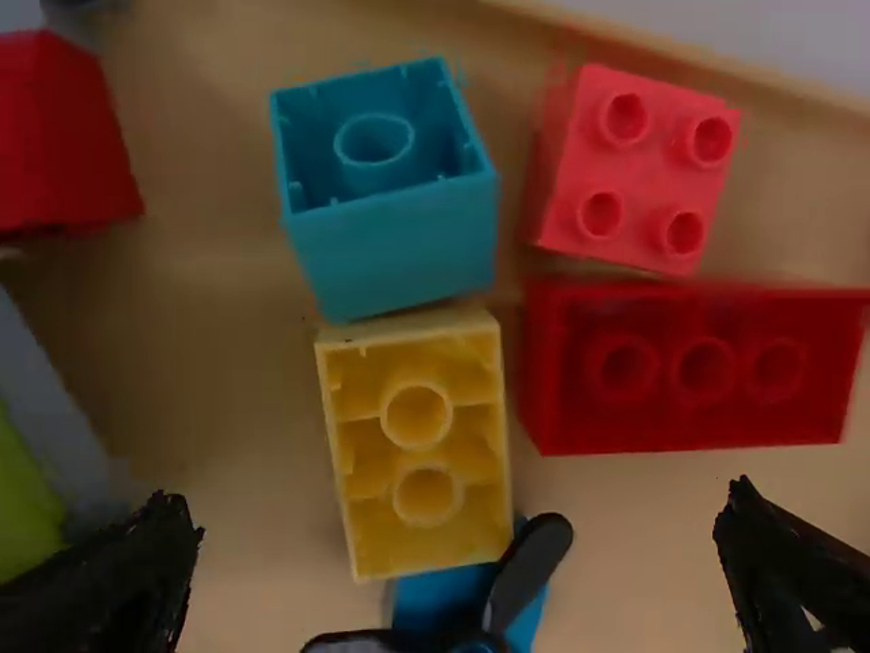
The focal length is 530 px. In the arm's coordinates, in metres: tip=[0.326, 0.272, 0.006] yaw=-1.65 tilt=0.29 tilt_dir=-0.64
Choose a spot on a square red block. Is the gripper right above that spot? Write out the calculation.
Square red block: pixel (635, 172)
Going straight down, the gripper lands at: (440, 495)
Offset right in the picture ≈ 0.036 m
Offset up in the picture ≈ 0.062 m
Picture right, in the arm's axes = (cos(yaw), sin(yaw)) = (cos(-1.65), sin(-1.65)) = (-0.079, -0.997)
Picture up, in the arm's axes = (-sin(yaw), cos(yaw)) = (0.997, -0.079)
Move = offset right × picture right + offset up × picture up = 0.036 × (-0.079, -0.997) + 0.062 × (0.997, -0.079) = (0.059, -0.041) m
New position = tip + move = (0.326, 0.272) + (0.059, -0.041) = (0.385, 0.231) m
Length of the move = √(0.059² + (-0.041)²) = 0.072 m
Lined up (within 0.02 m)? 0.072 ≥ 0.02, so no
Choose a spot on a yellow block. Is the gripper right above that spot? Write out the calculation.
Yellow block: pixel (415, 441)
Going straight down, the gripper lands at: (440, 495)
Offset right in the picture ≈ -0.005 m
Offset up in the picture ≈ 0.013 m
Picture right, in the arm's axes = (cos(yaw), sin(yaw)) = (cos(-1.65), sin(-1.65)) = (-0.079, -0.997)
Picture up, in the arm's axes = (-sin(yaw), cos(yaw)) = (0.997, -0.079)
Move = offset right × picture right + offset up × picture up = -0.005 × (-0.079, -0.997) + 0.013 × (0.997, -0.079) = (0.013, 0.004) m
New position = tip + move = (0.326, 0.272) + (0.013, 0.004) = (0.339, 0.276) m
Length of the move = √(0.013² + 0.004²) = 0.014 m
Lined up (within 0.02 m)? 0.014 < 0.02, so yes
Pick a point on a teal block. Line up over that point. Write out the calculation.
Teal block: pixel (386, 231)
Going straight down, the gripper lands at: (440, 495)
Offset right in the picture ≈ -0.009 m
Offset up in the picture ≈ 0.051 m
Picture right, in the arm's axes = (cos(yaw), sin(yaw)) = (cos(-1.65), sin(-1.65)) = (-0.079, -0.997)
Picture up, in the arm's axes = (-sin(yaw), cos(yaw)) = (0.997, -0.079)
Move = offset right × picture right + offset up × picture up = -0.009 × (-0.079, -0.997) + 0.051 × (0.997, -0.079) = (0.052, 0.005) m
New position = tip + move = (0.326, 0.272) + (0.052, 0.005) = (0.378, 0.277) m
Length of the move = √(0.052² + 0.005²) = 0.052 m
Lined up already (within 0.02 m)? 0.052 ≥ 0.02, so no
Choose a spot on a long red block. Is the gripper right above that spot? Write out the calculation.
Long red block: pixel (695, 369)
Going straight down, the gripper lands at: (440, 495)
Offset right in the picture ≈ 0.053 m
Offset up in the picture ≈ 0.023 m
Picture right, in the arm's axes = (cos(yaw), sin(yaw)) = (cos(-1.65), sin(-1.65)) = (-0.079, -0.997)
Picture up, in the arm's axes = (-sin(yaw), cos(yaw)) = (0.997, -0.079)
Move = offset right × picture right + offset up × picture up = 0.053 × (-0.079, -0.997) + 0.023 × (0.997, -0.079) = (0.019, -0.055) m
New position = tip + move = (0.326, 0.272) + (0.019, -0.055) = (0.345, 0.217) m
Length of the move = √(0.019² + (-0.055)²) = 0.058 m
Lined up (within 0.02 m)? 0.058 ≥ 0.02, so no
